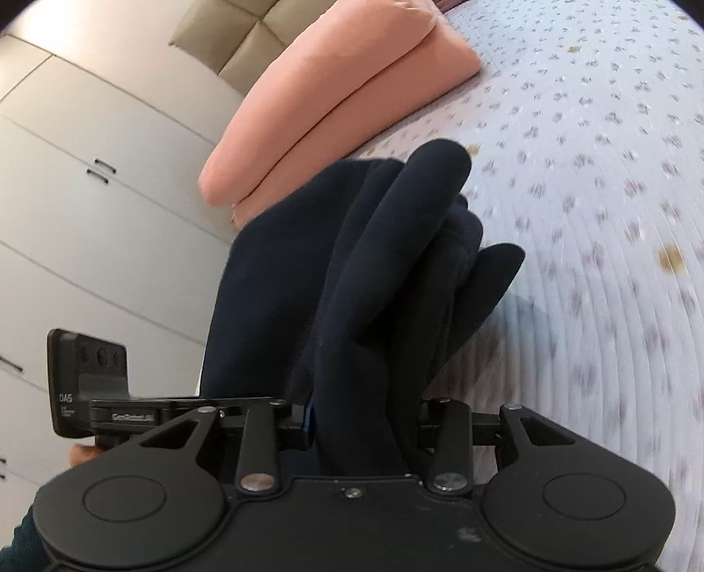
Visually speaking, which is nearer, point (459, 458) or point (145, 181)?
point (459, 458)

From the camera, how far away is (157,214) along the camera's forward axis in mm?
1150

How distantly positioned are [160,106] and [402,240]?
1.750 meters

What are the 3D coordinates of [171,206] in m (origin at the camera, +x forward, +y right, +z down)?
(1.204, -0.804, -0.437)

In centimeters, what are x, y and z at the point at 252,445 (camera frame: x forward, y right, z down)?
(6.9, -2.5, 3.2)

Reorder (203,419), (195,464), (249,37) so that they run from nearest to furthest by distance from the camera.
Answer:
(195,464) < (203,419) < (249,37)

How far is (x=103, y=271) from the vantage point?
0.945 m

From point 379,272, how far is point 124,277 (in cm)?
128.0

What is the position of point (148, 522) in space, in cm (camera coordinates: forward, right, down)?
(4.0, -3.7, 3.8)

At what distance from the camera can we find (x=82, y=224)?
35.34 inches

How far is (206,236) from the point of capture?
130.8 cm

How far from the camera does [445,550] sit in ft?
0.132

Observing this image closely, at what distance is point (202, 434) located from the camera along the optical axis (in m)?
0.072

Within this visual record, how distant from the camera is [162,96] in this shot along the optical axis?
1158mm

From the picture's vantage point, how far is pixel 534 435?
0.259ft

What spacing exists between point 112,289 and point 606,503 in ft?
4.359

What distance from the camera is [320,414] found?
91mm

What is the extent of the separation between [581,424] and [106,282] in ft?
4.365

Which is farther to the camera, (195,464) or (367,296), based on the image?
(367,296)

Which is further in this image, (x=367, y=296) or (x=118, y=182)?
(x=118, y=182)

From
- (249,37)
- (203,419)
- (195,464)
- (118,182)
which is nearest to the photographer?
(195,464)

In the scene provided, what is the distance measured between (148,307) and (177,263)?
0.228 m

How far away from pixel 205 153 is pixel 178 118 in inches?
9.92
